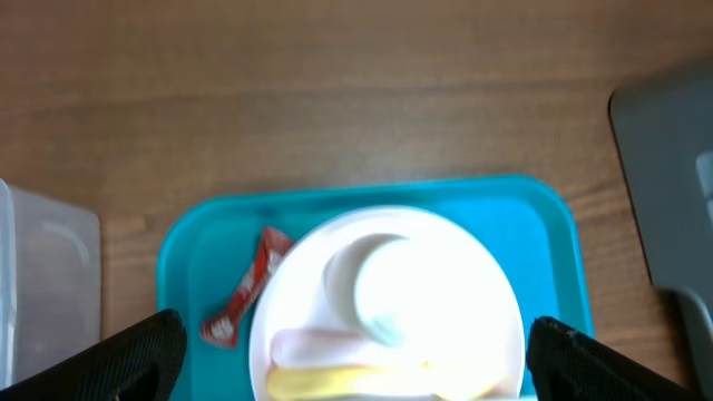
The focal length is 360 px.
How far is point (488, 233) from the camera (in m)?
0.279
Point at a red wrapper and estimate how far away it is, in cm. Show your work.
Pixel: (218, 328)
Endpoints: (213, 345), (276, 231)
Size in pixels = √((276 − 213)² + (345 − 231)²) = 130 px
Physical size ≈ 8.5 cm
Distance = focal length × physical size / size in pixels = 360 × 8.5 / 130 = 23.5 cm
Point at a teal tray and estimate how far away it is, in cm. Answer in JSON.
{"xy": [506, 207], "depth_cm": 28.1}
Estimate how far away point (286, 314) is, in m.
0.246
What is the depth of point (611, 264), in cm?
29.2
